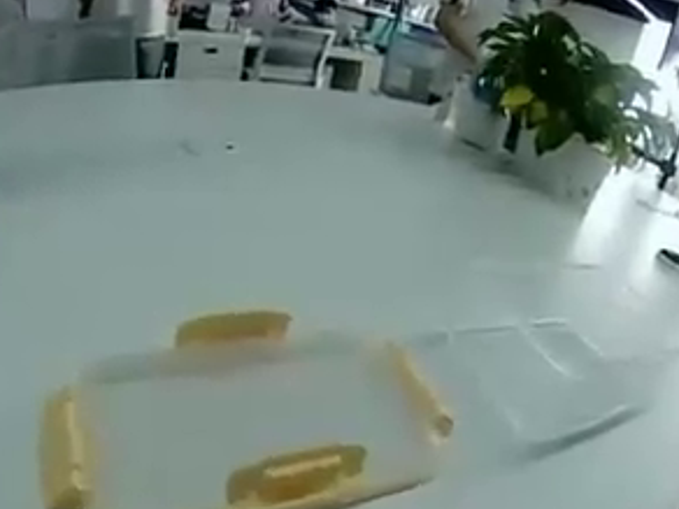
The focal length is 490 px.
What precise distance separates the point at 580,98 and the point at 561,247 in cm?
34.0

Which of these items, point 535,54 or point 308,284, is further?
point 535,54

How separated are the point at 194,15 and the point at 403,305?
17.865 feet

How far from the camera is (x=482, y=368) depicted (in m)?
0.31

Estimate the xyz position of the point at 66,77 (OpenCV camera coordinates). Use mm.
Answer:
(-812, -592, 1283)

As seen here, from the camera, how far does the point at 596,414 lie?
297 millimetres

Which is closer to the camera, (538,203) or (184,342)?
(184,342)

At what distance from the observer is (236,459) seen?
20.7cm

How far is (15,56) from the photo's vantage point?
116.1 cm

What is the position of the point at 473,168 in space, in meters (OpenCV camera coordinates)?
(0.228, -0.156, 0.829)

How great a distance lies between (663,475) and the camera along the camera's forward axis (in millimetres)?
256

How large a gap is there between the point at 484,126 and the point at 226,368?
912 mm

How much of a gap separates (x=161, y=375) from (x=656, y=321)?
51.4 cm

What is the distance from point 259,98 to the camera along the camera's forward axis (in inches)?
38.61

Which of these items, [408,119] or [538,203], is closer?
[538,203]

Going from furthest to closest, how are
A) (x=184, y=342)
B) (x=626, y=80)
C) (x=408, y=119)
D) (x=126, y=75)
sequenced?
1. (x=126, y=75)
2. (x=408, y=119)
3. (x=626, y=80)
4. (x=184, y=342)

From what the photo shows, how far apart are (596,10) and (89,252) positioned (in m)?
6.41

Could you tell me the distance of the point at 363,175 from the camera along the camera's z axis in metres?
0.63

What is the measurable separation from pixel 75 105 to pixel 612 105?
0.92 m

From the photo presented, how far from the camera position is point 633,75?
713 millimetres

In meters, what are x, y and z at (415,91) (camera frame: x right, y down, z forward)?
(0.407, -0.922, 2.627)

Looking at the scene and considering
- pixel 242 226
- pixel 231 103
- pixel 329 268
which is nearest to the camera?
pixel 329 268

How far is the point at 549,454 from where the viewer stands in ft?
0.83
